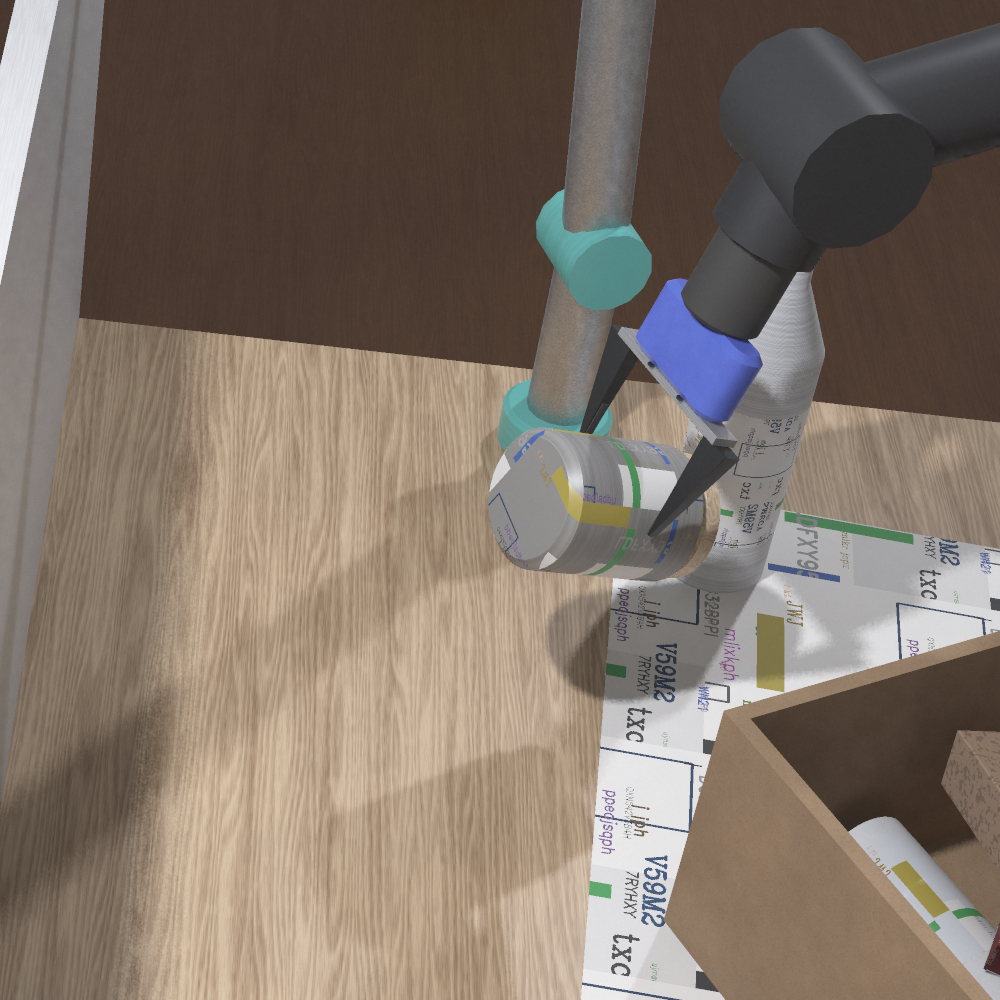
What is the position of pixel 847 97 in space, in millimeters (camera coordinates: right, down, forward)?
(191, -221, 1472)

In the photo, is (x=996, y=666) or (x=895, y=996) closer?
(x=895, y=996)

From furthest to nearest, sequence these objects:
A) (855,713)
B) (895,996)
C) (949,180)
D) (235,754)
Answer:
(949,180) → (235,754) → (855,713) → (895,996)

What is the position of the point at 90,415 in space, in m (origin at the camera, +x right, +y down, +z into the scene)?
(-0.290, -0.060, 1.895)

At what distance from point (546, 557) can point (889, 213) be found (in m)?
0.284

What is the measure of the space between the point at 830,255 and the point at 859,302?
0.123 meters

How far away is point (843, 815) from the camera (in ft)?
5.270

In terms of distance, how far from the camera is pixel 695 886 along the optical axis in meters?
1.556

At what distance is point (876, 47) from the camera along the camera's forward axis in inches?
179.03

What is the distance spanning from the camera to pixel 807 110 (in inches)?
58.12

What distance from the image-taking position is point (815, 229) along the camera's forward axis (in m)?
1.497

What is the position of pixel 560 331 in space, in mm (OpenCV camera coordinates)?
(42, -118, 1873)

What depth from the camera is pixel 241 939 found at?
153.0cm

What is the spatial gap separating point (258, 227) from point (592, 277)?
2.017 meters

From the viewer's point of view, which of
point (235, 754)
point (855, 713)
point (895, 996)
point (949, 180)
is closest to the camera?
point (895, 996)

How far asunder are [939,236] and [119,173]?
1.241 meters

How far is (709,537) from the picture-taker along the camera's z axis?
5.390 feet

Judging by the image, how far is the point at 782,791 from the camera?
1.458 meters

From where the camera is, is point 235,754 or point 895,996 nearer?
point 895,996

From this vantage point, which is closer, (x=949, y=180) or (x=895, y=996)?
(x=895, y=996)

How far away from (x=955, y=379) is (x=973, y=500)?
1.814 meters

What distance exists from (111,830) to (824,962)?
1.405 feet

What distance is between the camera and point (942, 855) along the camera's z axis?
1.675 metres
